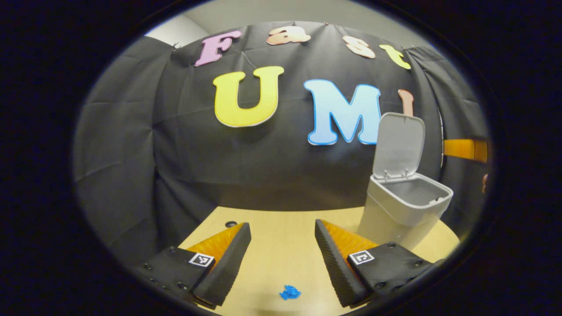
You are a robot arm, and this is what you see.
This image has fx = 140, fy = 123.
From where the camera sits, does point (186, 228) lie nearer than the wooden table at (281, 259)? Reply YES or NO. NO
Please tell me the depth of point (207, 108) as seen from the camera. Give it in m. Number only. 0.564
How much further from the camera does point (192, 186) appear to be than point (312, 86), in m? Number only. 0.144
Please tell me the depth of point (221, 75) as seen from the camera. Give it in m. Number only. 0.527
